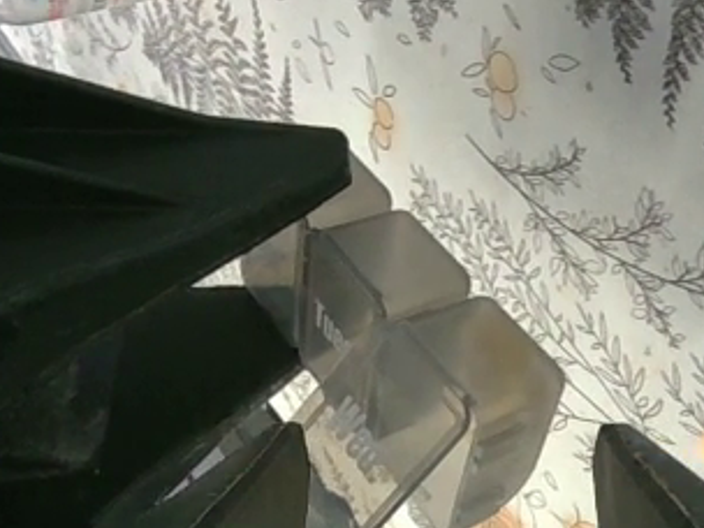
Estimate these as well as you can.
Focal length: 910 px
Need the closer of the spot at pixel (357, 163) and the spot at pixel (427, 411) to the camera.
The spot at pixel (427, 411)

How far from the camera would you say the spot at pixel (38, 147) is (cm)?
17.8cm

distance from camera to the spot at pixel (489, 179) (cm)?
23.1cm

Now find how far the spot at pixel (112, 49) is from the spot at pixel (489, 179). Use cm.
31.8cm

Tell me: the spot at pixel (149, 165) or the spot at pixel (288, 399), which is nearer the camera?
The spot at pixel (149, 165)

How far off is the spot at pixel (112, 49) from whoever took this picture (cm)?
49.3cm

